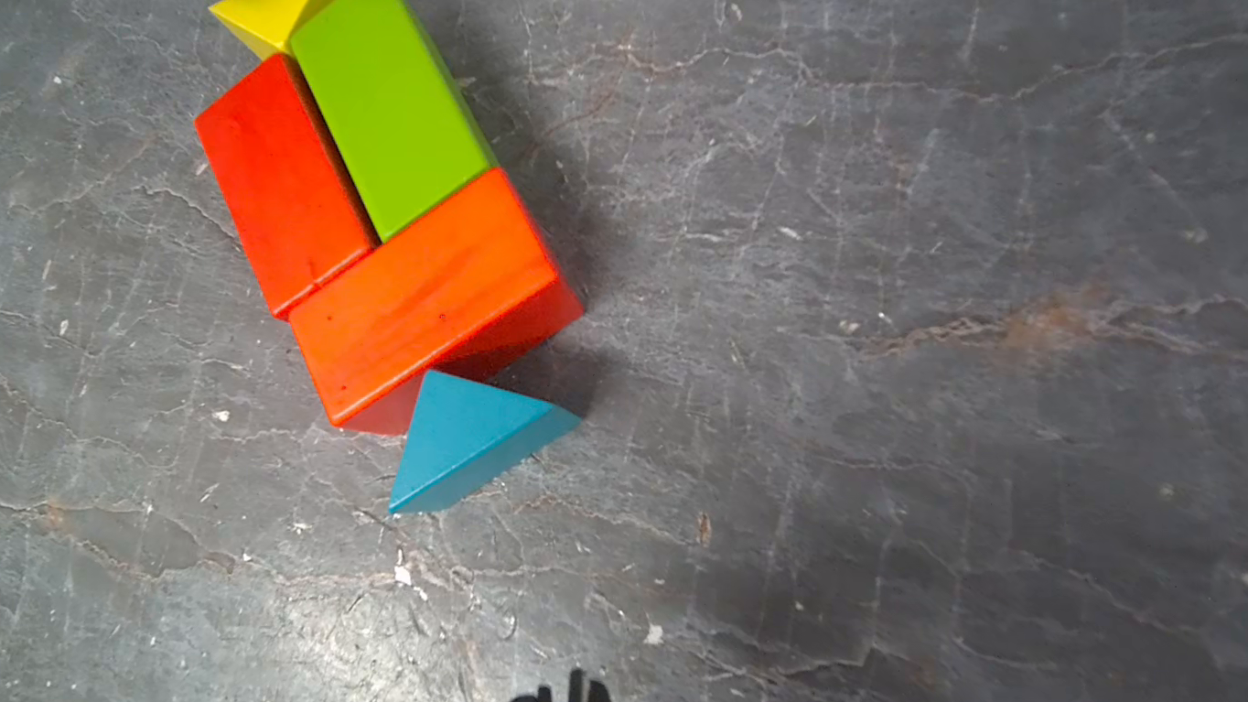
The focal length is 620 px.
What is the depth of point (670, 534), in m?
0.144
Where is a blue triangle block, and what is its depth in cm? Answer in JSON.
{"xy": [477, 430], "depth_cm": 12.7}
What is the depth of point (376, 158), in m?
0.144
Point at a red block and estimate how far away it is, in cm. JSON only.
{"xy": [306, 236], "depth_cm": 14.6}
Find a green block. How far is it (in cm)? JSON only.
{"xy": [403, 129], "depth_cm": 14.3}
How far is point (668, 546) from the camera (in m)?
0.143
